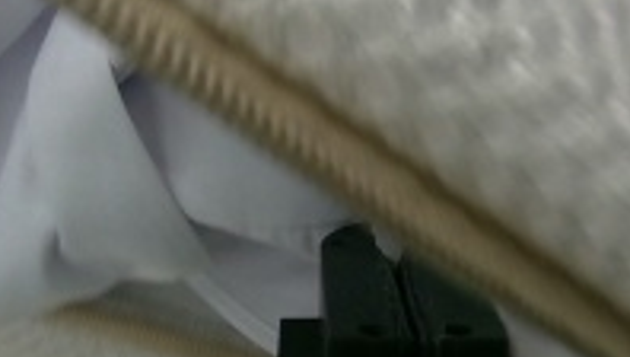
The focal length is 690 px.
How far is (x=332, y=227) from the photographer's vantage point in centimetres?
10.9

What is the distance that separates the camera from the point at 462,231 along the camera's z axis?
0.086 meters

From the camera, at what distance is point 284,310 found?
124mm

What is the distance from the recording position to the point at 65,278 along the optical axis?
0.422ft

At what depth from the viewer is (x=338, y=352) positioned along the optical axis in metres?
0.076

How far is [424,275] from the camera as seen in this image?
0.295 feet

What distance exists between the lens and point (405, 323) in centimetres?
8.3

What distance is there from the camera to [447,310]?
82mm

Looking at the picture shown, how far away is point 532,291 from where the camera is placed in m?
0.085
